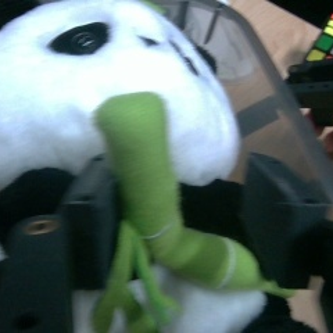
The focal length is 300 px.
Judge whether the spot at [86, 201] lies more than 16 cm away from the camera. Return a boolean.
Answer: false
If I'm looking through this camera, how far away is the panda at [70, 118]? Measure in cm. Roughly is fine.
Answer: 11
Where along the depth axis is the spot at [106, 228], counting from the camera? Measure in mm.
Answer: 76
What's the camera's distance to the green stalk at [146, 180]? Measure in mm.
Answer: 82
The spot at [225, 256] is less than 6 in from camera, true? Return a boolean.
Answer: true
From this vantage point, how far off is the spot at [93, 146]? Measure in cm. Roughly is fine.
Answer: 9
